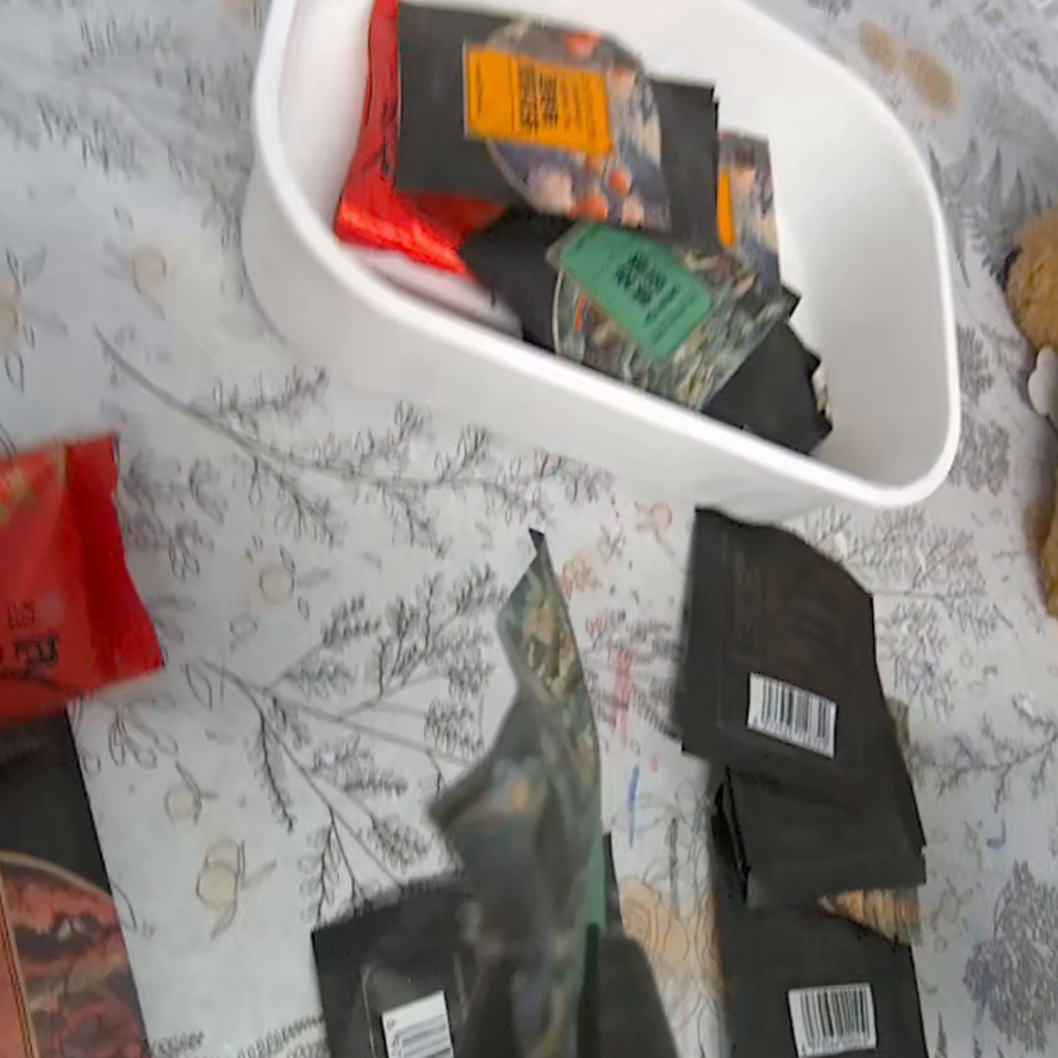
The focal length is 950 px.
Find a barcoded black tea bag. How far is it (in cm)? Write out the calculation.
Location: (778, 703)
Edges: (781, 783), (806, 545)
Span in the image = sqrt((806 - 781)**2 + (783 - 545)**2) = 239 px
Physical span ~ 8.3 cm
Distance from the camera = focal length * physical span / span in the image = 950 * 8.3 / 239 = 33.0 cm
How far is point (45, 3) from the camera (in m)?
0.27
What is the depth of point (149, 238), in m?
0.27
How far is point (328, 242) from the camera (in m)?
0.22
